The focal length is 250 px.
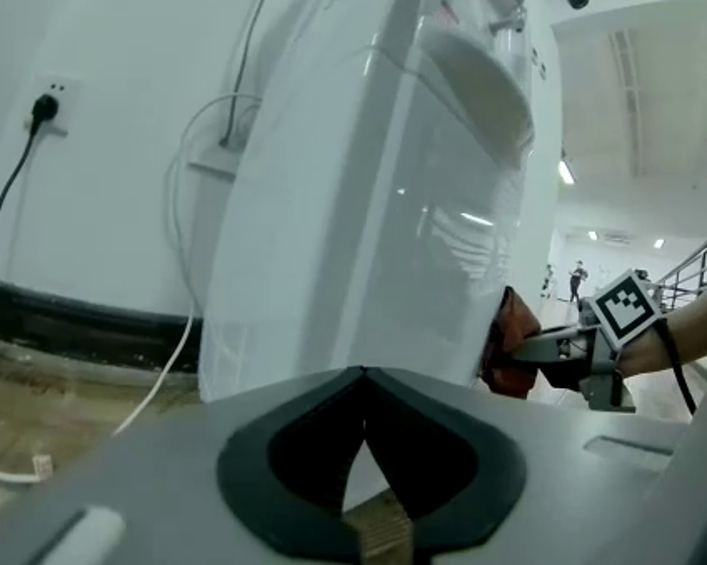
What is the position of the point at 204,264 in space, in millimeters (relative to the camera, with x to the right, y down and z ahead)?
(-230, -24, 359)

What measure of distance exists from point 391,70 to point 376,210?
0.089m

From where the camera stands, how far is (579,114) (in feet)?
8.021

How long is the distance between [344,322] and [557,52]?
2.187 metres

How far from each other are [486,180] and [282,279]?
0.646 feet

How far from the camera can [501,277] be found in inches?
10.98

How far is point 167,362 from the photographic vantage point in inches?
13.78

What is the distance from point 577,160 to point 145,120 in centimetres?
595.6

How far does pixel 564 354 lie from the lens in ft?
0.798

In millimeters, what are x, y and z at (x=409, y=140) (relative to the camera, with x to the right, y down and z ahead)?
(34, -86, 136)

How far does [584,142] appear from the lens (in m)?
2.959

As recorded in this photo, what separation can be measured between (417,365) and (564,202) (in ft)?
21.604

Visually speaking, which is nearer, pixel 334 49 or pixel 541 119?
pixel 334 49

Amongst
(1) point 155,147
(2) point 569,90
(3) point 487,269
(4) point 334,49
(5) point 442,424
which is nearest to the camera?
(5) point 442,424

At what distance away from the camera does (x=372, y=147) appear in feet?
0.408

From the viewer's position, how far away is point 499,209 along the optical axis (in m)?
0.234

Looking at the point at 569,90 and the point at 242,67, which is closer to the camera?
the point at 242,67

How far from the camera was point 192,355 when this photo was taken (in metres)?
0.371

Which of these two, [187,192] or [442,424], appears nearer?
[442,424]

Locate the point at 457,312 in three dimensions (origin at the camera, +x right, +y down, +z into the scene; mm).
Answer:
(95, 29, 221)

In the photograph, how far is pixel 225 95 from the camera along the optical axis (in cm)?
28.7

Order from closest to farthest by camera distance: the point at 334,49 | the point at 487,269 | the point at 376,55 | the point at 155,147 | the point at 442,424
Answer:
the point at 442,424 < the point at 376,55 < the point at 334,49 < the point at 487,269 < the point at 155,147

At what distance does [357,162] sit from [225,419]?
12.5 cm
